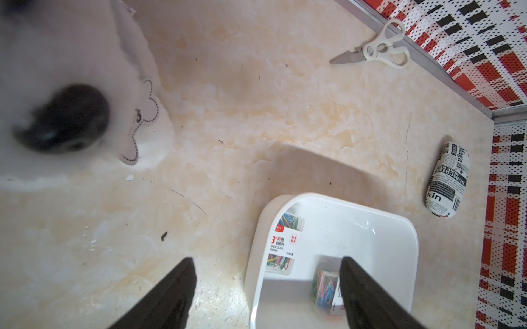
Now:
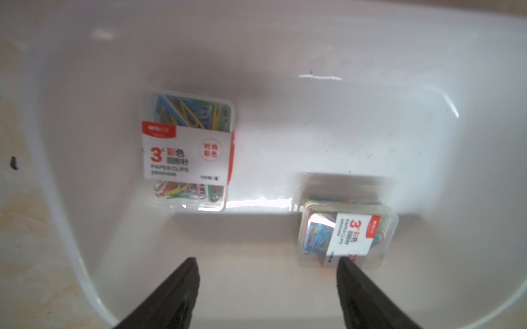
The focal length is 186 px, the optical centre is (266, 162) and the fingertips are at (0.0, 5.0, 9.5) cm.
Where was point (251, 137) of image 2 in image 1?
[305, 234]
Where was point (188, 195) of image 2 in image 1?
[278, 263]
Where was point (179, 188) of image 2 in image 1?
[272, 258]
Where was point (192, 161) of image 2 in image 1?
[285, 244]
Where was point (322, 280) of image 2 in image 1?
[330, 324]
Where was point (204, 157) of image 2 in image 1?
[290, 243]
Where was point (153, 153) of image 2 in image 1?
[272, 239]
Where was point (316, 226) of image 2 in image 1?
[327, 286]
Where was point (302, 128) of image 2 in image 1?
[320, 231]
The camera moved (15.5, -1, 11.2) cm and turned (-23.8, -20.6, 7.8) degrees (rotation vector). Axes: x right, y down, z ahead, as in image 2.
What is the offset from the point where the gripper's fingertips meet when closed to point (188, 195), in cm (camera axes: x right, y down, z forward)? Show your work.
In image 1: (278, 263)
Lens distortion: small
Without the rotation = (278, 263) rotated by (23.8, 20.6, -7.8) degrees = (353, 175)
Parallax in x = 353 - 188 = 165 px
Pixels from centre = 353 - 266 = 87 px
Depth = (focal length * move right - pixels from centre * move ahead) / parallax = (186 * 15.5 - 87 * 11.2) / 165 = (2883 - 974.4) / 165 = 1908.6 / 165 = 11.6 cm
Right of the camera: about -4.9 cm
Down from the camera: about 1.9 cm
Offset = (right, down, depth) - fingertips = (-4.9, 1.9, 11.6) - (0.0, 5.0, 9.5) = (-4.9, -3.1, 2.1) cm
If I closed now, would that point be between the fingertips? no
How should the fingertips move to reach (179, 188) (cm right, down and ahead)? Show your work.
In image 1: (272, 258)
Lens distortion: small
Without the rotation = (272, 258) rotated by (23.8, 20.6, -7.8) degrees = (347, 171)
Parallax in x = 347 - 179 = 168 px
Pixels from centre = 347 - 266 = 81 px
Depth = (focal length * move right - pixels from centre * move ahead) / parallax = (186 * 15.5 - 81 * 11.2) / 168 = (2883 - 907.2) / 168 = 1975.8 / 168 = 11.8 cm
Right of the camera = (x - centre x) * depth / focal length = (179 - 266) * 11.8 / 186 = -5.5 cm
Down from the camera = (y - centre y) * depth / focal length = (188 - 162) * 11.8 / 186 = 1.6 cm
Offset = (right, down, depth) - fingertips = (-5.5, 1.6, 11.8) - (0.0, 5.0, 9.5) = (-5.5, -3.4, 2.3) cm
If I closed now, would that point be between the fingertips? no
